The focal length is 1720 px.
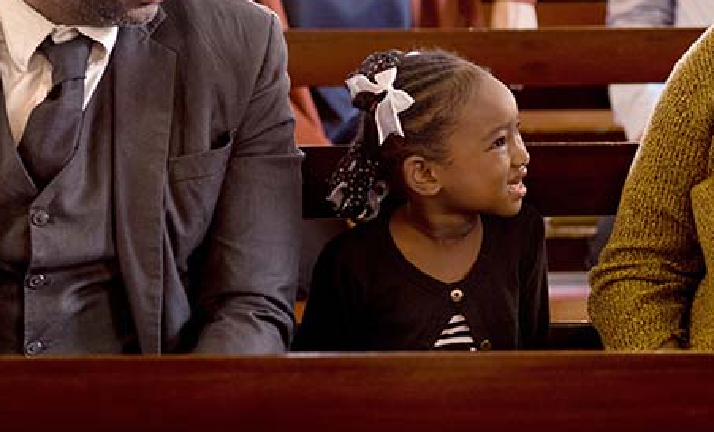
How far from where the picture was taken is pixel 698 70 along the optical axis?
7.10ft

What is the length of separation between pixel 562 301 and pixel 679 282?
1.03 metres

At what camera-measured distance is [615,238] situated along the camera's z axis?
2.24 m

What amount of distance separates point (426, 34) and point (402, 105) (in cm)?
69

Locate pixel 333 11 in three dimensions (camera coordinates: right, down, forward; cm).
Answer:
(-5, -43, 361)

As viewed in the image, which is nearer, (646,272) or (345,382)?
(345,382)

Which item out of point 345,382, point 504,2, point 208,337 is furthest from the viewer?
point 504,2

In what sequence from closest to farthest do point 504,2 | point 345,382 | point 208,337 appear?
1. point 345,382
2. point 208,337
3. point 504,2

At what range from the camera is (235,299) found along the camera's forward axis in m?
2.15

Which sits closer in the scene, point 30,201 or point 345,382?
point 345,382

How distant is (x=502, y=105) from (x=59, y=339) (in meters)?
0.70

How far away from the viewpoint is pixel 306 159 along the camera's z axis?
2.51 m

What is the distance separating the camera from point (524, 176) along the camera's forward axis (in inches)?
99.5

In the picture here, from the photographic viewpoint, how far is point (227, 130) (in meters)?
2.19

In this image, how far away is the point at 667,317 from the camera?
218 cm

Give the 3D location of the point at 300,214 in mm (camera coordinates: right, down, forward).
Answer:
(-74, -2, 2255)

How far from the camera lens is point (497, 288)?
2.36 m

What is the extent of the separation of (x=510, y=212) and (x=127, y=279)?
22.4 inches

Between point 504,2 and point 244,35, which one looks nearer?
point 244,35

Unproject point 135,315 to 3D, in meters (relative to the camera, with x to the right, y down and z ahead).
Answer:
(-0.27, 0.12, 2.12)

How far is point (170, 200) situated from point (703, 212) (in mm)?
663

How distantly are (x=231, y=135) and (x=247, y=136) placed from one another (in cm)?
2

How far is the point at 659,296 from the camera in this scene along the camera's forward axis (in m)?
2.19
